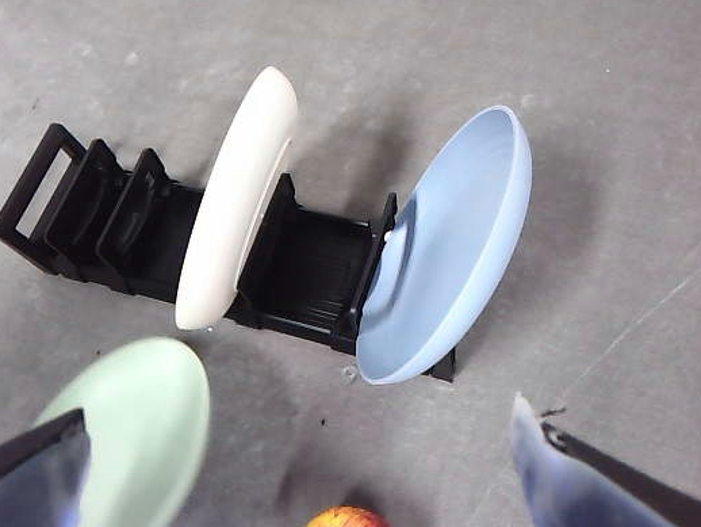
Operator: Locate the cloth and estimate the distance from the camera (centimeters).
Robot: no cloth in this image
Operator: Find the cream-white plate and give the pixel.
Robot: (236,195)
